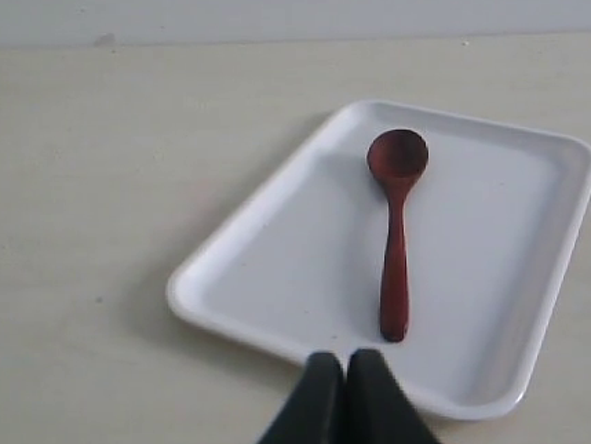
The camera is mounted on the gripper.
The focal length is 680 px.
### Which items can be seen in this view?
A spoon, a tray, and dark gripper tips.

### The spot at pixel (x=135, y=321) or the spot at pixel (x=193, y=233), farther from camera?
the spot at pixel (x=193, y=233)

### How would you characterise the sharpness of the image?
Somewhat soft and slightly blurry.

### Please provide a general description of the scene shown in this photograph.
A dark reddish-brown spoon lies on a white rectangular tray with raised edges and rounded corners. The tray rests on a pale, plain surface, and the dark tips of a gripper are visible at the bottom edge of the view.

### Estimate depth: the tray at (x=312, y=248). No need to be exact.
41 centimeters

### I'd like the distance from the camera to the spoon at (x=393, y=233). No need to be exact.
40 centimeters

